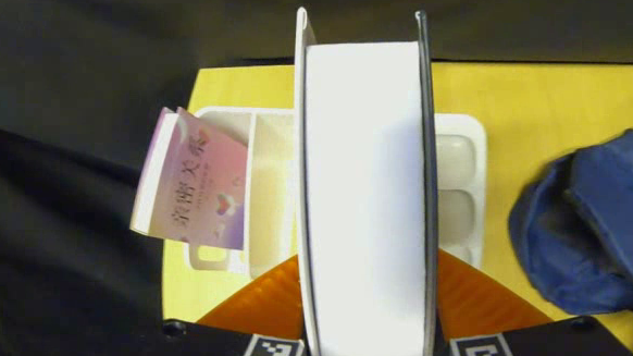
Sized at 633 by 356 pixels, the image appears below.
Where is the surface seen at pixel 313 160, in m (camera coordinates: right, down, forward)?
(-0.001, -0.006, 0.100)

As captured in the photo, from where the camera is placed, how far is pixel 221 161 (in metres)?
0.436

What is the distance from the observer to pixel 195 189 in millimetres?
396

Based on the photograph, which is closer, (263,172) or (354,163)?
(354,163)

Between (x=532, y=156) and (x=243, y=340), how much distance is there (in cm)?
55.6

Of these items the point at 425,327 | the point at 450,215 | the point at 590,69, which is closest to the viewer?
the point at 425,327

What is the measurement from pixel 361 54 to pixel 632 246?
0.551m

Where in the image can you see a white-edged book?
(364, 219)

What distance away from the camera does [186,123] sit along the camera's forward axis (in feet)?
1.233

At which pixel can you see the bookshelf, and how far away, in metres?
[462,175], 0.361 metres

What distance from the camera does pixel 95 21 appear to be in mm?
406

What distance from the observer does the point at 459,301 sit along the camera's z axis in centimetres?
10.0

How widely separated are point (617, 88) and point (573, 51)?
156mm

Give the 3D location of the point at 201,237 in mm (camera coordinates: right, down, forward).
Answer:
(-140, 87, 407)

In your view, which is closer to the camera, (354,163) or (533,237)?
(354,163)

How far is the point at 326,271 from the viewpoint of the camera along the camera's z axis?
10.2cm

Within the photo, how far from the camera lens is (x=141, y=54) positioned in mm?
547

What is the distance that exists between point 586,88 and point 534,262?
1.267ft

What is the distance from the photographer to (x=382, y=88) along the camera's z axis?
0.096 meters
